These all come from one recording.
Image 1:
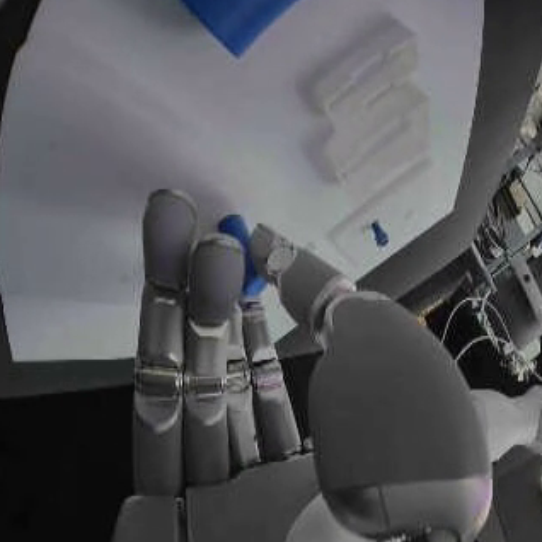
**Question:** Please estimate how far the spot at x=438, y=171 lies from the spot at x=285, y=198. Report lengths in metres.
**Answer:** 0.163 metres

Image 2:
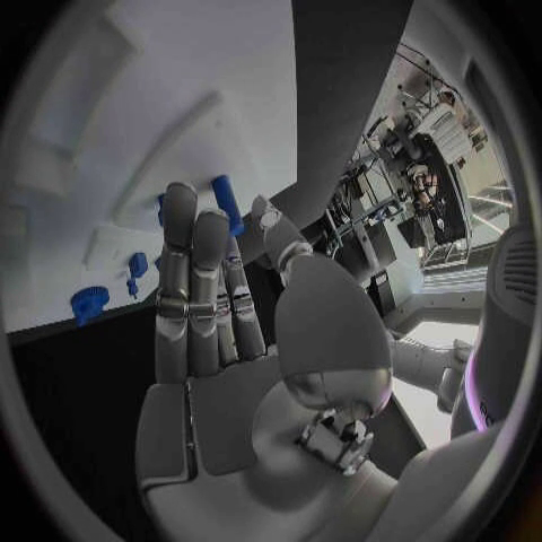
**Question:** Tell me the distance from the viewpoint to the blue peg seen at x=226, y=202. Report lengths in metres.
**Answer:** 0.117 metres

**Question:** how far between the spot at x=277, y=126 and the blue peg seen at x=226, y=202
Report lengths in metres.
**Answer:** 0.068 metres

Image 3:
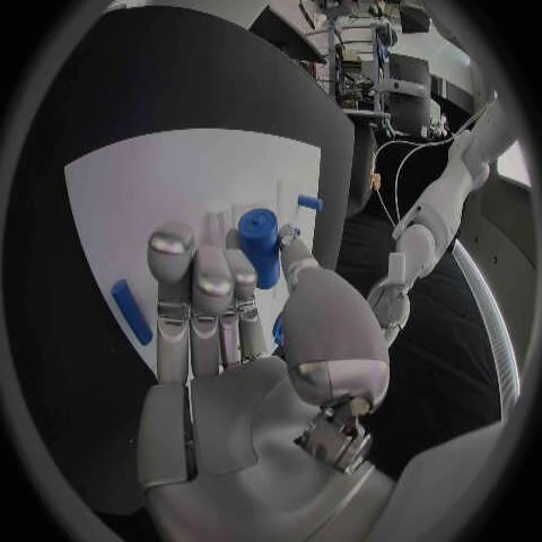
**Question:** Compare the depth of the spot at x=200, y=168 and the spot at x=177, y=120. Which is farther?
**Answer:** the spot at x=200, y=168

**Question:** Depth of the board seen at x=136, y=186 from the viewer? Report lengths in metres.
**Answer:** 0.080 metres

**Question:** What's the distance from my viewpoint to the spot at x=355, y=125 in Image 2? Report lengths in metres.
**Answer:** 0.139 metres

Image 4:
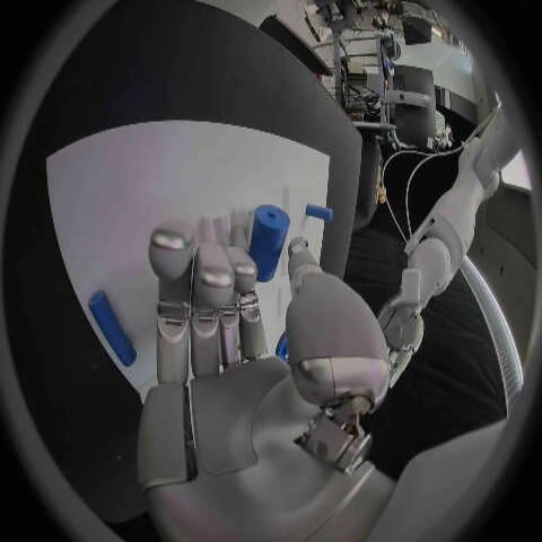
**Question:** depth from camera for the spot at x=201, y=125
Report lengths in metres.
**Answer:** 0.090 metres

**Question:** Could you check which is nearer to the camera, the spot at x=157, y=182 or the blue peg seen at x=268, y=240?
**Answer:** the spot at x=157, y=182

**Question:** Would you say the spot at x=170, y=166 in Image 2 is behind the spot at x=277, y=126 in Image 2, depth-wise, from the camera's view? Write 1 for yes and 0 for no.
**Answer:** 0

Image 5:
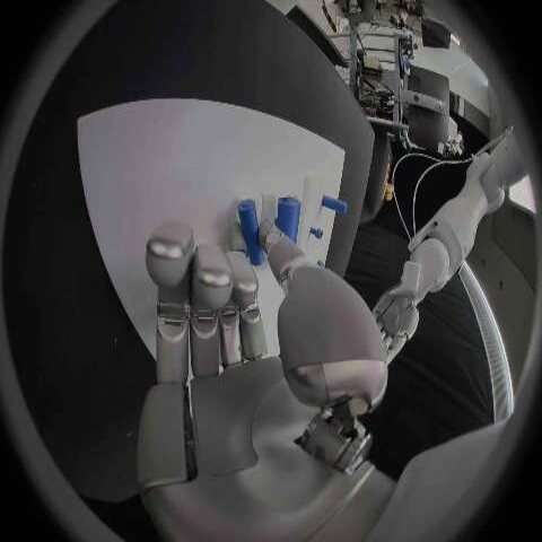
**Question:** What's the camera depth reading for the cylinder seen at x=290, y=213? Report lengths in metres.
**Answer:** 0.147 metres

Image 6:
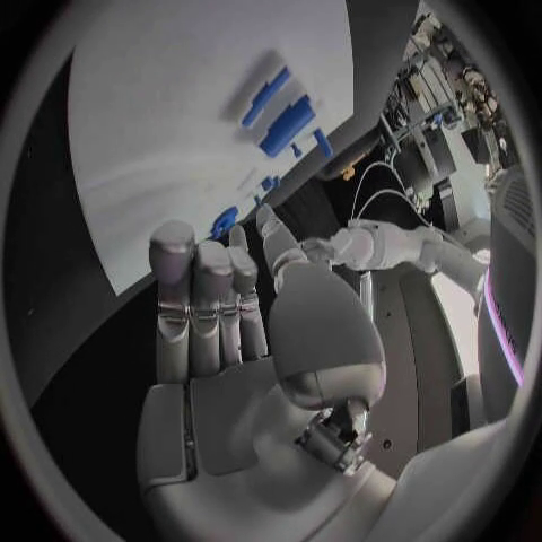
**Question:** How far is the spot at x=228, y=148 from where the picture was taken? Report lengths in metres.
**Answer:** 0.139 metres

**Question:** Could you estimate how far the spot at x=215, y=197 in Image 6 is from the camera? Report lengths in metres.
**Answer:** 0.219 metres

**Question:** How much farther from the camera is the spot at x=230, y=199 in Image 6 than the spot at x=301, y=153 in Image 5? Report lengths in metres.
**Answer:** 0.102 metres

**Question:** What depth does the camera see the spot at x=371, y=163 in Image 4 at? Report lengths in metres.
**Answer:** 0.994 metres

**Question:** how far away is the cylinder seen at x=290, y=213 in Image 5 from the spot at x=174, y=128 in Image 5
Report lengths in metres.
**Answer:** 0.116 metres

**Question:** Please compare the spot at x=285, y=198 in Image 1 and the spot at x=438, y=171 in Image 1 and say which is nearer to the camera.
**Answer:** the spot at x=285, y=198 in Image 1

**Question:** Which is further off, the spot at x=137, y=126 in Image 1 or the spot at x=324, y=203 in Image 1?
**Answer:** the spot at x=324, y=203 in Image 1

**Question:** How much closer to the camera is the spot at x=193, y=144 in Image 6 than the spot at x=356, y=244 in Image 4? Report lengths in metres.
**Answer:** 1.934 metres

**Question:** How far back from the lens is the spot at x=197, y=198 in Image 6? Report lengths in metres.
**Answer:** 0.180 metres

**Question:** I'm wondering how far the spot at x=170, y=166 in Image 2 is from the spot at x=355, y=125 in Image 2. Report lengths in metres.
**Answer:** 0.208 metres

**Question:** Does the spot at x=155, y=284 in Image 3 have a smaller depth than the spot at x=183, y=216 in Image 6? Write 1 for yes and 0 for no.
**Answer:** 1

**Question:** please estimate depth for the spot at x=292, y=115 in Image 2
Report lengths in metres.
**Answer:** 0.099 metres

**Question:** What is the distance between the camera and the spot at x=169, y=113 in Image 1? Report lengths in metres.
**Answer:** 0.094 metres

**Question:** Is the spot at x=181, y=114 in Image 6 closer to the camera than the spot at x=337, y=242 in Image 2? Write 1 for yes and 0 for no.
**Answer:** 1

